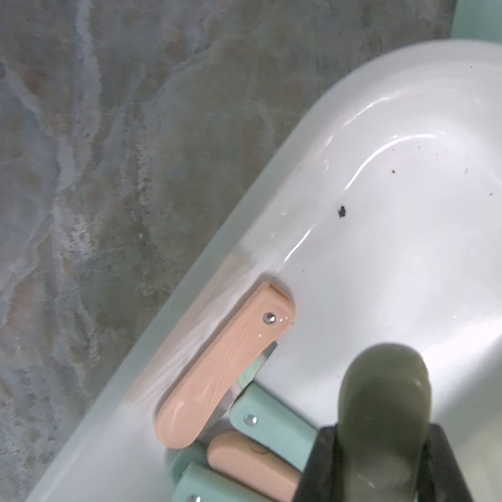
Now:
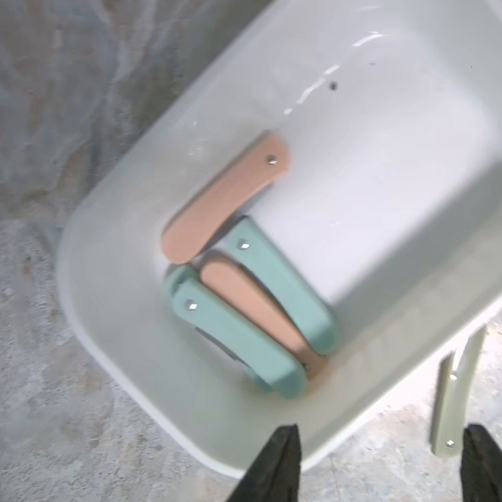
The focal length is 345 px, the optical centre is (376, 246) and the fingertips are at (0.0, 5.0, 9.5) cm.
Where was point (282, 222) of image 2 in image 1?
[297, 376]
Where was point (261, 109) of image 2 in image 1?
[256, 260]
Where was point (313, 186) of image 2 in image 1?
[331, 338]
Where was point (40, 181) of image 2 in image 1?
out of view
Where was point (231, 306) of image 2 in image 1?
[247, 489]
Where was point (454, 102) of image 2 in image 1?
out of view
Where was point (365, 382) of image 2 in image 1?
out of view
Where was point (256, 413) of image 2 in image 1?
out of view
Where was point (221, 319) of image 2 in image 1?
out of view
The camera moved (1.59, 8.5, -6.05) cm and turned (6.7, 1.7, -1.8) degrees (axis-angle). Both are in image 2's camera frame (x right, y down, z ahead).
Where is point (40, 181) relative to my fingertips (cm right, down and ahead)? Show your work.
In image 1: out of view, so can't triangulate
Depth by eye ~ 21.9 cm
Right of the camera ~ -21.5 cm
Down from the camera ~ -3.9 cm
From the fingertips = (right, down, depth) - fingertips = (-21.5, -3.9, 21.9) - (0.0, 5.0, 9.5) = (-21.5, -8.9, 12.4) cm
Between the fingers? no
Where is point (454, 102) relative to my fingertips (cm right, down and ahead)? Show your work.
In image 1: out of view, so can't triangulate
Depth by eye ~ 21.2 cm
Right of the camera ~ 4.8 cm
Down from the camera ~ -8.3 cm
From the fingertips = (right, down, depth) - fingertips = (4.8, -8.3, 21.2) - (0.0, 5.0, 9.5) = (4.8, -13.3, 11.7) cm
Between the fingers? no
